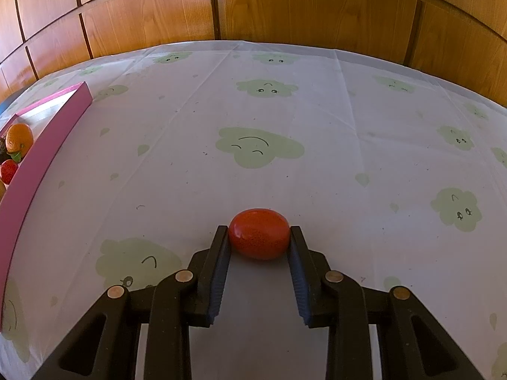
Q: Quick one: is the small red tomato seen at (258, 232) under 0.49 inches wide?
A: Nope
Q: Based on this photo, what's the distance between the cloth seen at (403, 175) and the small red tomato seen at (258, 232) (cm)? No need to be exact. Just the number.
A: 13
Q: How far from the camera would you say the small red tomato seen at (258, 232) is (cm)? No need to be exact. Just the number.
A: 11
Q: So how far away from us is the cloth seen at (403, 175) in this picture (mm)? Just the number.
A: 159
